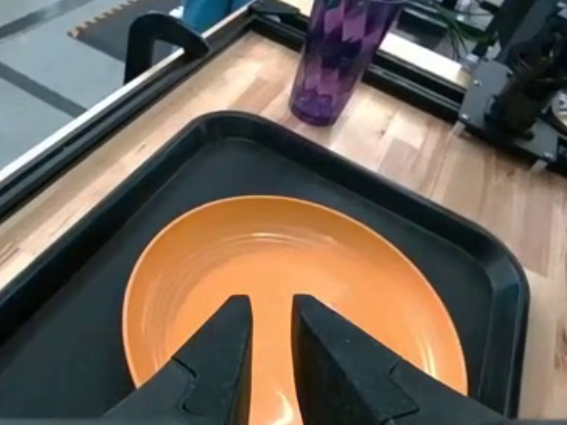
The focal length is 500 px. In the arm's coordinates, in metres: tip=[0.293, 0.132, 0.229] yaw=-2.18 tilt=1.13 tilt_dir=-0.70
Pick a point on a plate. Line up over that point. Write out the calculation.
Plate: at (194, 284)
Where the gripper would land: below the picture
Error right in the picture ≈ 0.003 m
Error up in the picture ≈ 0.181 m
Picture right, in the arm's axes = (cos(yaw), sin(yaw)) = (cos(-2.18), sin(-2.18)) = (-0.572, -0.820)
Picture up, in the arm's axes = (-sin(yaw), cos(yaw)) = (0.820, -0.572)
Move = error right * picture right + error up * picture up = 0.003 * (-0.572, -0.820) + 0.181 * (0.820, -0.572) = (0.147, -0.106) m
Goal = tip + move = (0.293, 0.132) + (0.147, -0.106) = (0.440, 0.026) m
Distance to move = sqrt(0.147^2 + (-0.106)^2) = 0.181 m
Lined up before moving (within 0.02 m)? 0.181 >= 0.02, so no
